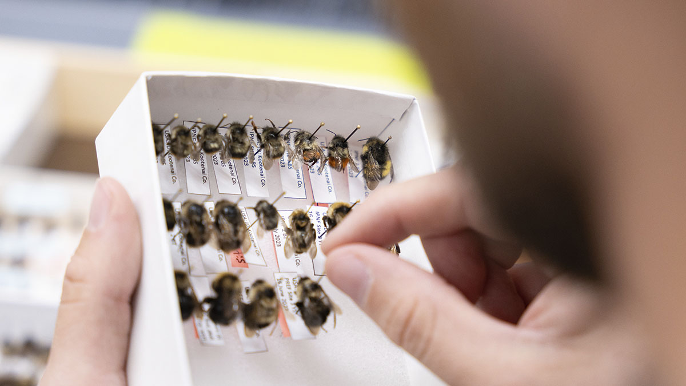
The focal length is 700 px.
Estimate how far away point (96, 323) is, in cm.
17.7
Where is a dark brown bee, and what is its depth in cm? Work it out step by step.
Pixel: (260, 307)
Endpoints: (251, 335), (266, 282)
Span in pixels = √((266 - 251)² + (335 - 282)²) = 55 px
Real span ≈ 1.5 cm
Depth = focal length × real span / span in pixels = 700 × 1.5 / 55 = 19.1 cm
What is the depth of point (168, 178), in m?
0.198
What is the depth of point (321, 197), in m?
0.219
